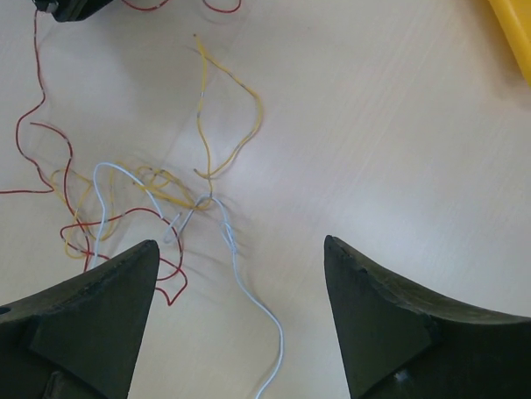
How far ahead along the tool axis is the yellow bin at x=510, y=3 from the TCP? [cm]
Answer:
Still 16.5 centimetres.
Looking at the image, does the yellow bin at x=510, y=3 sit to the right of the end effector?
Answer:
Yes.
